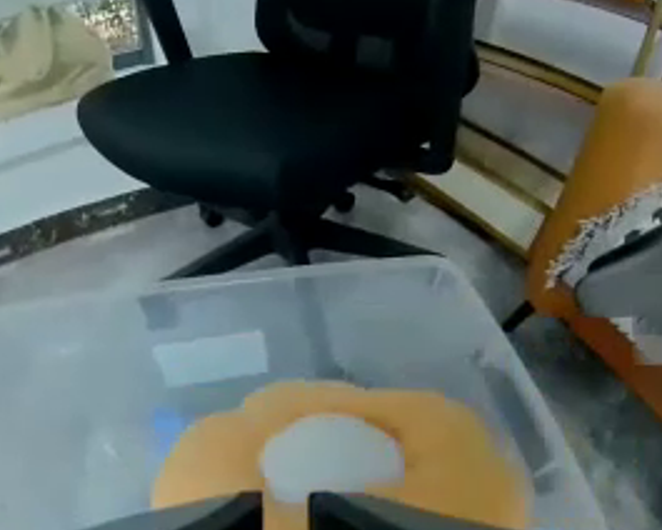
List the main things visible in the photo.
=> In view are a black office chair, a clear plastic bin, a flower-shaped cushion-like item, an orange seat with whitish fringed fabric, a tan cloth, a gold-coloured frame and the dark tips of a gripper.
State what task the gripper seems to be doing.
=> The gripper seems to be reaching for, or placing, a soft flower-shaped item at the clear plastic bin.
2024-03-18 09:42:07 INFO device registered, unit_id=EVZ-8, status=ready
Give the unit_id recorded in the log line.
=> The unit_id in the log line is EVZ-8.
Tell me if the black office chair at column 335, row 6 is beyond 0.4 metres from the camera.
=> yes
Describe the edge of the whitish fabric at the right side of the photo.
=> The whitish fabric has a shaggy, fringed edge.
